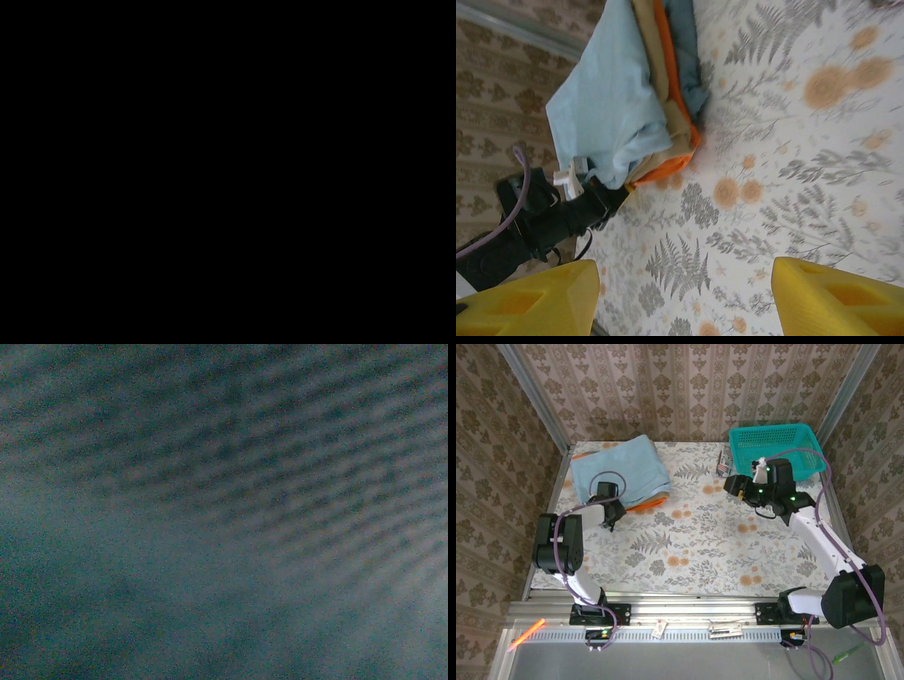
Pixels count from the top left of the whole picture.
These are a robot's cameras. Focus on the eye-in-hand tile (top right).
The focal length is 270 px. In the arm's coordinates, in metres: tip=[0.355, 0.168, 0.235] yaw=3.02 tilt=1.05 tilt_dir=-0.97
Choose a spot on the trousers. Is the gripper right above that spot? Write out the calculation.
Trousers: at (606, 98)
Where the gripper would land: (879, 251)
Offset right in the picture: about -0.302 m
Offset up in the picture: about 0.237 m
Picture right, in the arm's axes = (cos(yaw), sin(yaw)) = (cos(3.02), sin(3.02)) = (-0.993, 0.121)
Picture up, in the arm's axes = (-sin(yaw), cos(yaw)) = (-0.121, -0.993)
Move = offset right * picture right + offset up * picture up = -0.302 * (-0.993, 0.121) + 0.237 * (-0.121, -0.993) = (0.271, -0.272) m
Target = tip + move = (0.355, 0.168) + (0.271, -0.272) = (0.626, -0.104) m
Length of the move = sqrt(0.271^2 + (-0.272)^2) = 0.384 m
Lined up (within 0.02 m)? 0.384 >= 0.02, so no
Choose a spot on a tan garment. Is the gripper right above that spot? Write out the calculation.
Tan garment: at (678, 140)
Where the gripper would land: (879, 251)
Offset right in the picture: about -0.183 m
Offset up in the picture: about 0.141 m
Picture right, in the arm's axes = (cos(yaw), sin(yaw)) = (cos(3.02), sin(3.02)) = (-0.993, 0.121)
Picture up, in the arm's axes = (-sin(yaw), cos(yaw)) = (-0.121, -0.993)
Move = offset right * picture right + offset up * picture up = -0.183 * (-0.993, 0.121) + 0.141 * (-0.121, -0.993) = (0.165, -0.162) m
Target = tip + move = (0.355, 0.168) + (0.165, -0.162) = (0.520, 0.006) m
Length of the move = sqrt(0.165^2 + (-0.162)^2) = 0.231 m
Lined up (within 0.02 m)? 0.231 >= 0.02, so no
